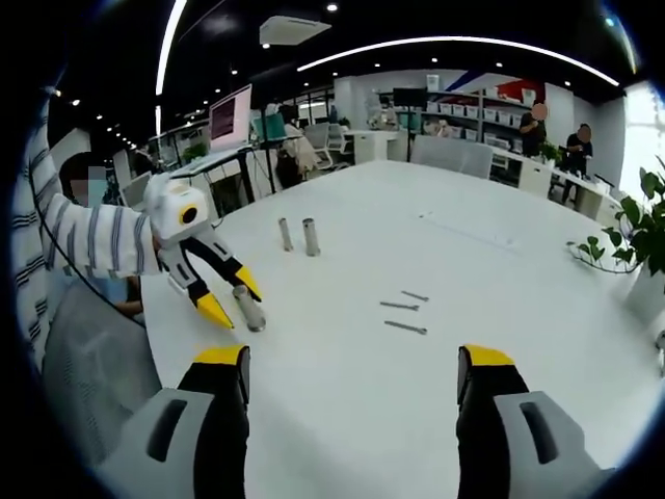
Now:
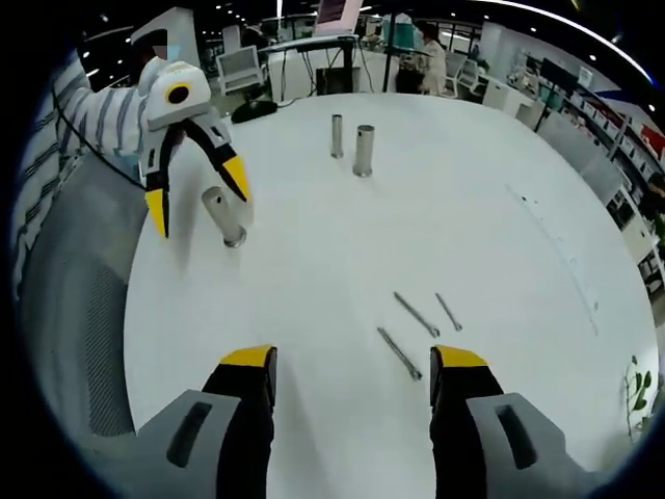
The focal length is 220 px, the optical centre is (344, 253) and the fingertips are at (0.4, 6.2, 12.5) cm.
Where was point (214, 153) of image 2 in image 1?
[223, 266]
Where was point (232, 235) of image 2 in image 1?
[257, 322]
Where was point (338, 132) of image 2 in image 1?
[286, 231]
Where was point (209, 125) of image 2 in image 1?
[211, 241]
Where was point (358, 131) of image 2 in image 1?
[304, 224]
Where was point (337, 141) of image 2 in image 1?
[286, 238]
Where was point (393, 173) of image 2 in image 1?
[336, 243]
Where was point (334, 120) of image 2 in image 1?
[280, 223]
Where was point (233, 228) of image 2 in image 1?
[257, 317]
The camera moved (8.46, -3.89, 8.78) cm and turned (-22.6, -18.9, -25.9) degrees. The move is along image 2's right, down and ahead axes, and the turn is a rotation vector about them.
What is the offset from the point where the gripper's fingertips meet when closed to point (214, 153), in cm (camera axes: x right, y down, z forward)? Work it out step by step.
In image 1: (223, 266)
Lens distortion: too large to triangulate
Depth by eye: about 17.3 cm
Right of the camera: about -12.9 cm
Down from the camera: about -9.9 cm
From the fingertips = (right, down, depth) - fingertips = (-12.9, -9.9, 17.3) - (0.4, 6.2, 12.5) = (-13.3, -16.1, 4.8) cm
Would closing now pinch that exact spot? no
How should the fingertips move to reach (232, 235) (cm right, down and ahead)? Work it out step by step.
In image 1: (257, 322)
Lens distortion: small
Without the rotation = (257, 322) rotated by (22.6, 18.9, 25.9) degrees = (333, 208)
Shift in x = 333 - 232 = 101 px
Pixels from centre = 333 - 344 = -11 px
Depth = (focal length * move right - pixels from centre * move ahead) / shift = (220 * 8.46 - (-11) * 8.78) / 101 = (1861.2 - (-96.58)) / 101 = 1957.78 / 101 = 19.4 cm
Right of the camera: about -11.0 cm
Down from the camera: about -1.7 cm
From the fingertips = (right, down, depth) - fingertips = (-11.0, -1.7, 19.4) - (0.4, 6.2, 12.5) = (-11.4, -7.9, 6.9) cm
Would closing now pinch that exact spot? no
